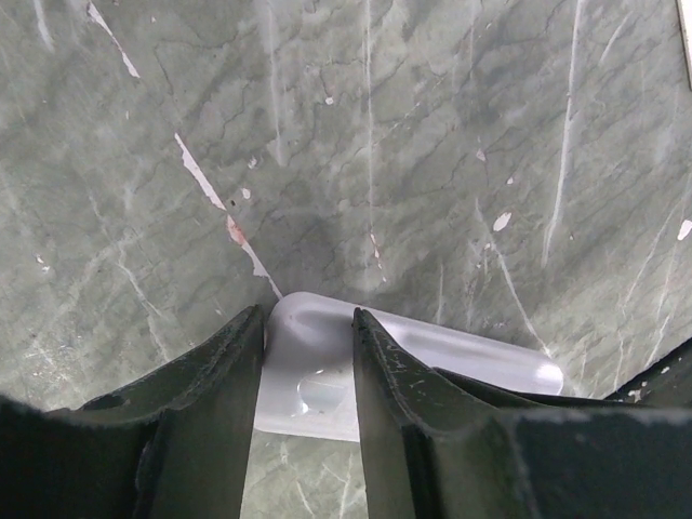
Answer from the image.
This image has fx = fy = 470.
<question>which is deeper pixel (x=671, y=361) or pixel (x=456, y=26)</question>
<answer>Pixel (x=671, y=361)</answer>
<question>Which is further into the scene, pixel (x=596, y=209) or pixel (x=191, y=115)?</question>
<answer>Pixel (x=596, y=209)</answer>
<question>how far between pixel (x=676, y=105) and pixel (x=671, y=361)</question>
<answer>~5.7 inches</answer>
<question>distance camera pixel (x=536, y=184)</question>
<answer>~6.9 inches</answer>
